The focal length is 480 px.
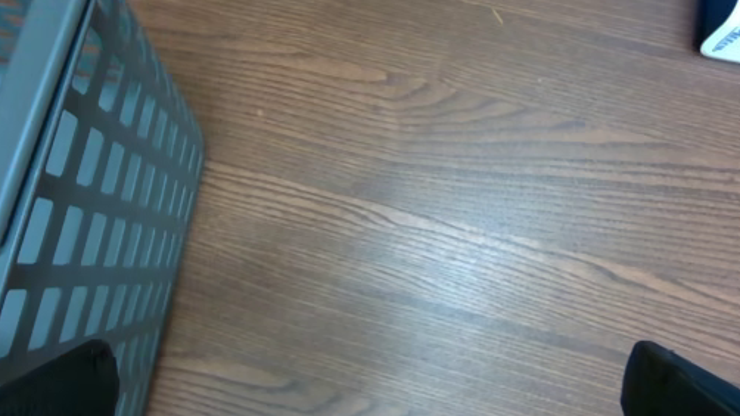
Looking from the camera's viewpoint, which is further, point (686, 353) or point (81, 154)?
point (686, 353)

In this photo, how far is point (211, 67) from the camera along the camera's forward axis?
0.443 m

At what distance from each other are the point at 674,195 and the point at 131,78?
441 mm

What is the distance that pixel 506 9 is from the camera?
45.6 centimetres

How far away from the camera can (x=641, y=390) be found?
8.9 cm

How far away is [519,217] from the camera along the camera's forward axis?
425 mm

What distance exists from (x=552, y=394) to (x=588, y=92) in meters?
0.271

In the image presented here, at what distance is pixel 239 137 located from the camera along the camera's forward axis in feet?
1.420

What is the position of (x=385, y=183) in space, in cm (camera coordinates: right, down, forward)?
(1.4, -2.2, 42.8)

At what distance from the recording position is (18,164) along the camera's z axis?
15.3 centimetres

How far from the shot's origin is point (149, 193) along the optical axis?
29.6 centimetres

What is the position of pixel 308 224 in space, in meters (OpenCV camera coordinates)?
(-0.054, 0.015, 0.422)

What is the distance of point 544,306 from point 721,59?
291mm

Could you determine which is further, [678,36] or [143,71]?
[678,36]

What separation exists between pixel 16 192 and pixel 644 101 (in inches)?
18.88

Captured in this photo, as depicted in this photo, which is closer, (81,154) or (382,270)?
(81,154)

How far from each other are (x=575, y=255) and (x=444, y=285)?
0.388ft

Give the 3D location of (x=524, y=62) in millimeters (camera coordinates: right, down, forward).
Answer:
(144, -136, 448)

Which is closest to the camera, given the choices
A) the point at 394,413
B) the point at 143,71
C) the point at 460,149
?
the point at 143,71

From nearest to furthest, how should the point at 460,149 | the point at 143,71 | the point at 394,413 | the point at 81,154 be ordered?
the point at 81,154
the point at 143,71
the point at 394,413
the point at 460,149

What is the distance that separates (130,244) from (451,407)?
28.1 centimetres

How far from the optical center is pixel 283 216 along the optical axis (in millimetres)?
423

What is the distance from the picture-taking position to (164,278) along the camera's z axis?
359mm
